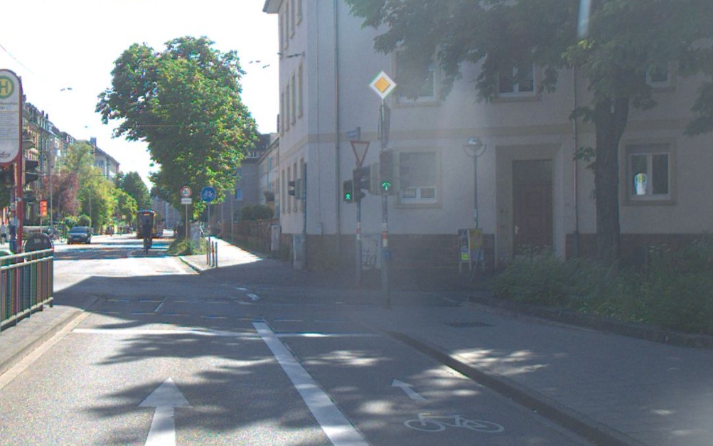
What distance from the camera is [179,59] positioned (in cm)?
7538

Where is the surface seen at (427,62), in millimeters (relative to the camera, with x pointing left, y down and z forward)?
(-1811, -3939, 29764)

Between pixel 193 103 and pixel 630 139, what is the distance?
35853mm

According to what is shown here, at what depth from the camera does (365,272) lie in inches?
1378

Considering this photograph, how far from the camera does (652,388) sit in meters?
10.6

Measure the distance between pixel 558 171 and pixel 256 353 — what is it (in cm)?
2196

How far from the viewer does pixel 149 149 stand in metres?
76.0

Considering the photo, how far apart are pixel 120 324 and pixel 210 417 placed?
9555 mm

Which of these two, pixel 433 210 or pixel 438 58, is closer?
pixel 438 58

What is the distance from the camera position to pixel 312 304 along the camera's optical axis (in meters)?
24.2

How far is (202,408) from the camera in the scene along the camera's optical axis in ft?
31.9

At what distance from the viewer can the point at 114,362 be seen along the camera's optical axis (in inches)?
517

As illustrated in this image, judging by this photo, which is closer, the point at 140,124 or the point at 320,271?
the point at 320,271

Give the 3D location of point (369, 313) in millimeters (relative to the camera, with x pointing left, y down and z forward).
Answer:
(-239, 1634, 22033)

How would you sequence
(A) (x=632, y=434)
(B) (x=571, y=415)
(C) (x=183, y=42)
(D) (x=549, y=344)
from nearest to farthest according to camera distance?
(A) (x=632, y=434) → (B) (x=571, y=415) → (D) (x=549, y=344) → (C) (x=183, y=42)

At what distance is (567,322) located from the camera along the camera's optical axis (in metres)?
17.5

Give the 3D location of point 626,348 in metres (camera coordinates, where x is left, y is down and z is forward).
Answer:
(-3.06, 1.36, 13.48)

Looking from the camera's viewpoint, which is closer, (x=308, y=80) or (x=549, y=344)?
(x=549, y=344)

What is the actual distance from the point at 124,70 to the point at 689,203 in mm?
49505

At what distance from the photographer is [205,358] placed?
13760 mm

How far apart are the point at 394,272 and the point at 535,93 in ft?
21.6

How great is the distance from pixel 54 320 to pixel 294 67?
2463cm

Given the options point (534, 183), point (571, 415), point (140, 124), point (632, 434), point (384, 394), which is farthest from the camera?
point (140, 124)
